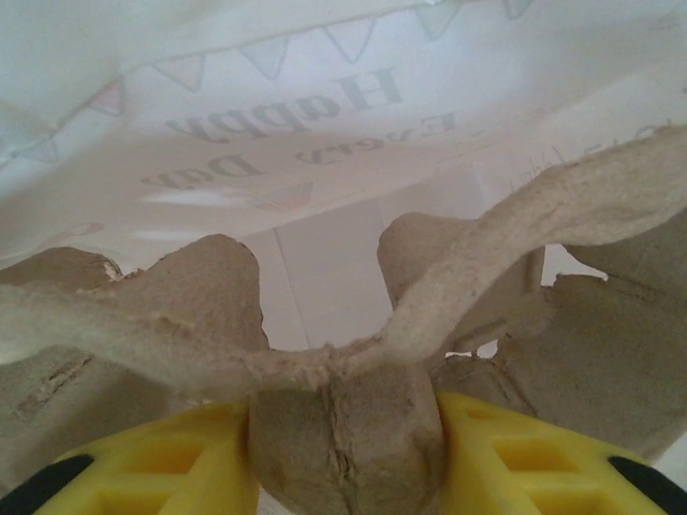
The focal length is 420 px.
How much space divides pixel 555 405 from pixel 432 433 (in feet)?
0.172

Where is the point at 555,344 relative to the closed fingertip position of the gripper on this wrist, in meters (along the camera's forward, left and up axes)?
(0.019, -0.056, 0.011)

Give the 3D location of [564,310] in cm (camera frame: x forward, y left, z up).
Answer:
(11.4, -5.9, -1.5)

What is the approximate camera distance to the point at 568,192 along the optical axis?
67 mm

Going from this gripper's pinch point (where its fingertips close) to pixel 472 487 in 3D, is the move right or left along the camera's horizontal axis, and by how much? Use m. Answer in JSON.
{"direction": "right", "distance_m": 0.019}

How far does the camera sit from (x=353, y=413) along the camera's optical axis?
0.071 m

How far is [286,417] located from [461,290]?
0.121 ft

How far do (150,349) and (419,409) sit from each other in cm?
4.4

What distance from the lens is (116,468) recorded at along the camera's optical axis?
0.061 m

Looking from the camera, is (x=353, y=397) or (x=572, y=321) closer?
(x=353, y=397)

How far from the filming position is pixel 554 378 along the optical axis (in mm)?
110

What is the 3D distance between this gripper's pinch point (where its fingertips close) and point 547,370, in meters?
0.056

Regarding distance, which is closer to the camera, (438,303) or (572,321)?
(438,303)

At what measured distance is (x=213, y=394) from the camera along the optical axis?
0.217 feet

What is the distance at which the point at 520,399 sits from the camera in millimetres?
109

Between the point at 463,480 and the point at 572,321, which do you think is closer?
the point at 463,480

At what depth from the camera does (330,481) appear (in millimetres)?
71

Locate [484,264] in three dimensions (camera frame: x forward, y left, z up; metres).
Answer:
(0.063, -0.021, -0.002)

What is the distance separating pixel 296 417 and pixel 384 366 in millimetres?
17

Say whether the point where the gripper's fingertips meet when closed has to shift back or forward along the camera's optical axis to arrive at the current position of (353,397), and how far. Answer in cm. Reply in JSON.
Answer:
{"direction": "back", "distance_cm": 2.2}

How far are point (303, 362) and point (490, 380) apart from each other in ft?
0.212

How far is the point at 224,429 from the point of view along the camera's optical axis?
71 millimetres

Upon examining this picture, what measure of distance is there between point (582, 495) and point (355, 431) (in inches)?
1.33

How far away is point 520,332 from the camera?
0.115 metres

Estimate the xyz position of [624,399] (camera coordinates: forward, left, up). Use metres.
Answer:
(0.102, -0.068, -0.036)
